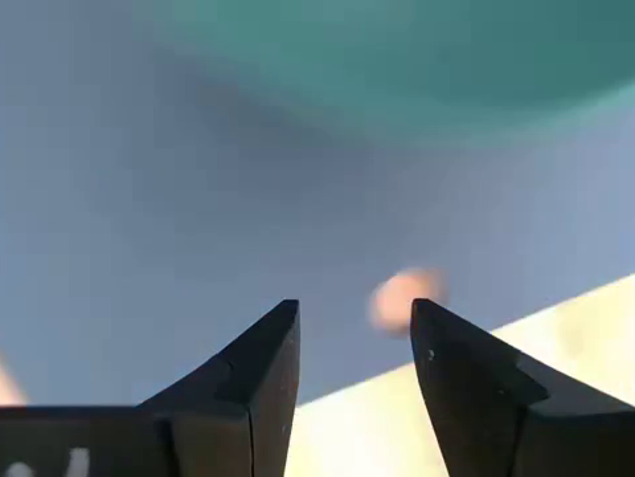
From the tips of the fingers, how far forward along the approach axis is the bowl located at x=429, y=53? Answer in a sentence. Projected onto the approach axis, the distance from the fingertips to the bowl located at x=429, y=53 comes to 2.0 inches.
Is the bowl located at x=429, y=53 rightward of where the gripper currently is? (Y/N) Y
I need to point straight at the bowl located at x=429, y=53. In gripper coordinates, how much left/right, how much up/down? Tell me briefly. Go 0.9 inches right and 2.5 inches up.
